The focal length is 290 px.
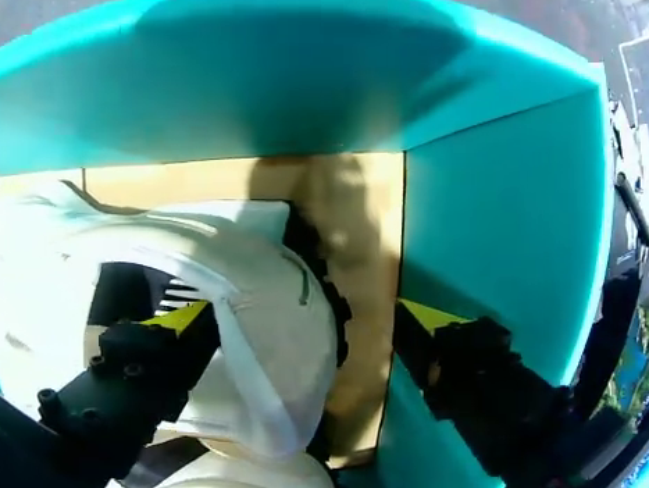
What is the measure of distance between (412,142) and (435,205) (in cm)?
3.4

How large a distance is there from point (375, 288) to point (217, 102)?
154 mm

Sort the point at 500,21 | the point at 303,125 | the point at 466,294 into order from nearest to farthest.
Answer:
the point at 500,21 → the point at 303,125 → the point at 466,294

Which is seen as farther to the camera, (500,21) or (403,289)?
(403,289)

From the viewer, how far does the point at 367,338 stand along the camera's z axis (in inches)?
7.84

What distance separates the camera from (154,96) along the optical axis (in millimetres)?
57

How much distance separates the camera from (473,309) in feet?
0.372

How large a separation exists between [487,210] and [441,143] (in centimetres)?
4.5

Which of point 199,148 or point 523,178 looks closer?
point 523,178

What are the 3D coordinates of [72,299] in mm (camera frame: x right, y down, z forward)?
(-158, 44, 136)

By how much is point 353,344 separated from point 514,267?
134 mm

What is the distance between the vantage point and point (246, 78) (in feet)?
0.181

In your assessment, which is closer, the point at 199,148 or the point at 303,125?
the point at 303,125

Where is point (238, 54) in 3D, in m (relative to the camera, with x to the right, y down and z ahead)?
(-0.015, -0.034, 0.044)

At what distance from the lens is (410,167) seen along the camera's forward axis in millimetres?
166

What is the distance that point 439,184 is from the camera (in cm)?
13.5

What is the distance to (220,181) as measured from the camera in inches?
6.30

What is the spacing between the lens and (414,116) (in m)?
0.089

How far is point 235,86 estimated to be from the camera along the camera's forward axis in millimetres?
59

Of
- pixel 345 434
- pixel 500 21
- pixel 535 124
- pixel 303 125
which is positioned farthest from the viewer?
pixel 345 434

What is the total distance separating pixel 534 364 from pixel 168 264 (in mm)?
144

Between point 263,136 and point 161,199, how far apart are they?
3.47 inches

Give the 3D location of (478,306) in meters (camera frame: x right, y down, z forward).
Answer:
(0.064, 0.028, 0.109)
